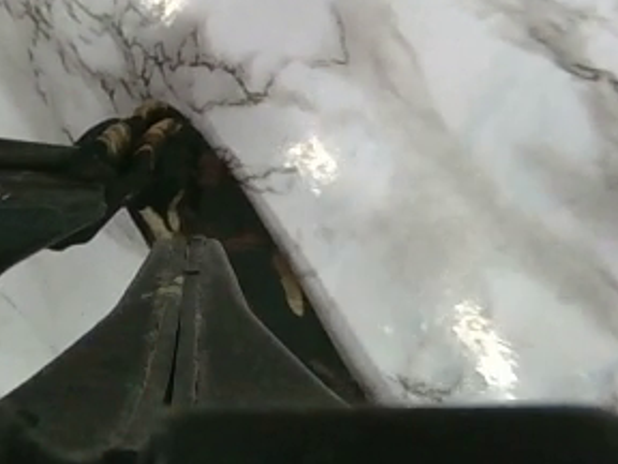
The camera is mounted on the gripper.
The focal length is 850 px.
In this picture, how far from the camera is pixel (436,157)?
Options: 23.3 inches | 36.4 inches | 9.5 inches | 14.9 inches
9.5 inches
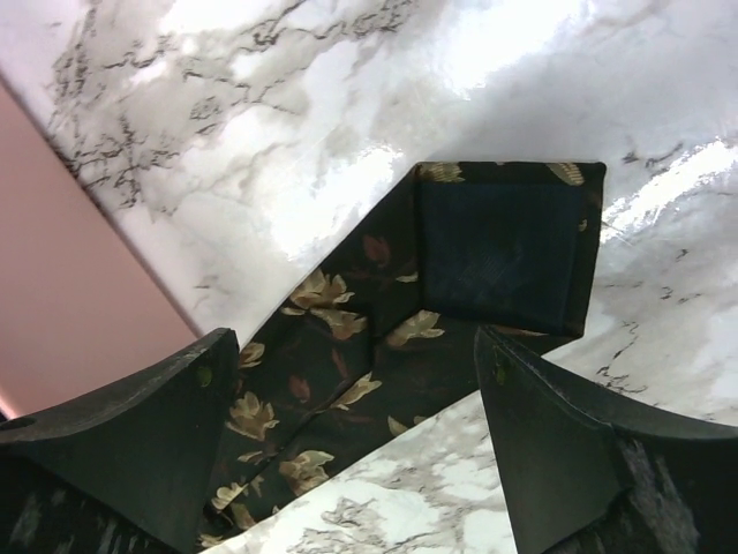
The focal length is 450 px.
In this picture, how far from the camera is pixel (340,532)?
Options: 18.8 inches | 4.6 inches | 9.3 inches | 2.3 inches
9.3 inches
